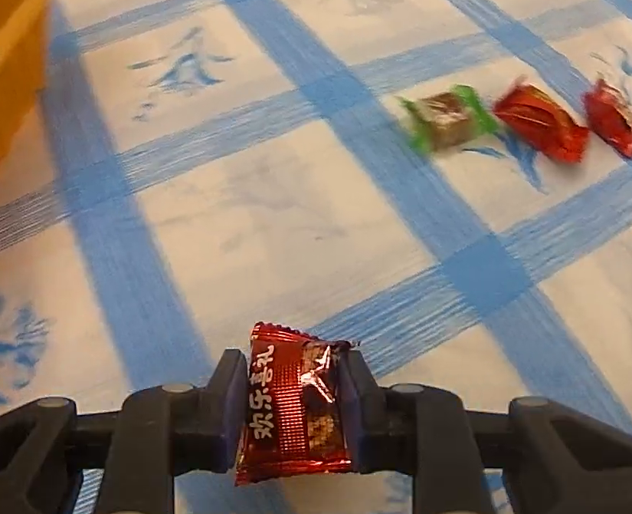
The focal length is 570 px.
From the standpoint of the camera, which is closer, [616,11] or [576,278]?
[576,278]

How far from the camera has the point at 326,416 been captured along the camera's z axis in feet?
0.466

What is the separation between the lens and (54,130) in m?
0.242

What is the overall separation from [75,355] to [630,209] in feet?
0.773

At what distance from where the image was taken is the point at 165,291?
200 millimetres

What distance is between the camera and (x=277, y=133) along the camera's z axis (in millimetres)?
243

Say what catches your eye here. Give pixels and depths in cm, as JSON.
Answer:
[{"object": "dark red candy packet", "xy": [295, 406], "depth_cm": 14.4}]

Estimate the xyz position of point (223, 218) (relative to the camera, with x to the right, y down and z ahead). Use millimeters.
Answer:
(-36, -15, 218)

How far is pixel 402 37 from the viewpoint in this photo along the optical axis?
0.936ft

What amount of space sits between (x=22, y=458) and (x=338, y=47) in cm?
25.2

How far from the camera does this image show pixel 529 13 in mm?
308

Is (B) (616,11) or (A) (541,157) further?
(B) (616,11)

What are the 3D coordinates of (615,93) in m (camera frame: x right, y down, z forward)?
(0.146, -0.077, 0.242)

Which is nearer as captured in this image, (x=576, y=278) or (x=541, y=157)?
(x=576, y=278)

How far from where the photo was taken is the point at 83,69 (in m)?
0.266

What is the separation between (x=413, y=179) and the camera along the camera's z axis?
23.2 centimetres

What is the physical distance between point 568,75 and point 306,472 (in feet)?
0.812

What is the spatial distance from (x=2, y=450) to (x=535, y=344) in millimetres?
173
